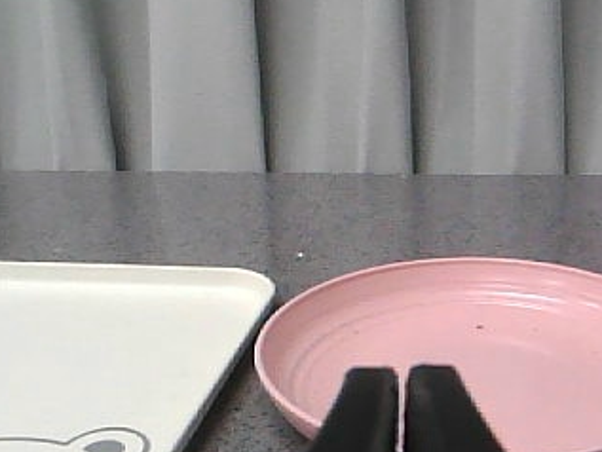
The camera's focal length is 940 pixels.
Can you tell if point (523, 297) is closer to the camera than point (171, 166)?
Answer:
Yep.
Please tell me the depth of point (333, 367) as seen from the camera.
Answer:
44.4 cm.
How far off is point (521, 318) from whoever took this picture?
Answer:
Point (521, 318) sits about 48.2 cm away.
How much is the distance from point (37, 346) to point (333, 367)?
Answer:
Roughly 15.4 cm.
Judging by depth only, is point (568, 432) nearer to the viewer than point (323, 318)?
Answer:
Yep.
